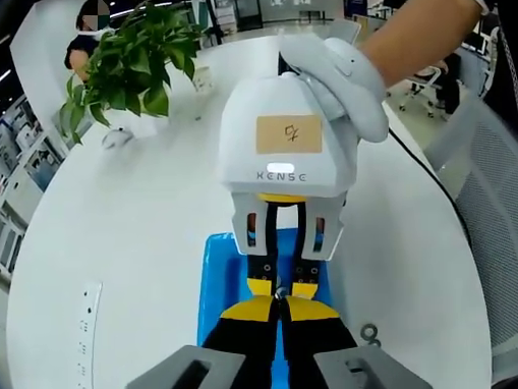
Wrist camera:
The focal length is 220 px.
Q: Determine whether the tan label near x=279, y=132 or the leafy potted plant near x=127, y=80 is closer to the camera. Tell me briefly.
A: Looks like the tan label.
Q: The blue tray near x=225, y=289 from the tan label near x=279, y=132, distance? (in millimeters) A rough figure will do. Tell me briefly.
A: Looks like 203 millimetres.
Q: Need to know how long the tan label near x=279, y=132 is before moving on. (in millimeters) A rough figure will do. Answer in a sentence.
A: It's 26 millimetres long.
